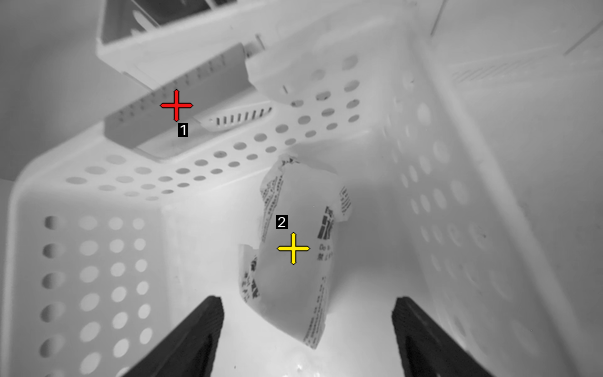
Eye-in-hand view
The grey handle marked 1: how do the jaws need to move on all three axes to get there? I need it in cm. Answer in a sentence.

You'd move 6.3 cm to the left, 7.5 cm up and 4.5 cm forward.

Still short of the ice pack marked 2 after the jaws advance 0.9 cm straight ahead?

Yes.

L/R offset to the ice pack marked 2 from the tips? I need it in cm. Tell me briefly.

0.6 cm to the left, roughly.

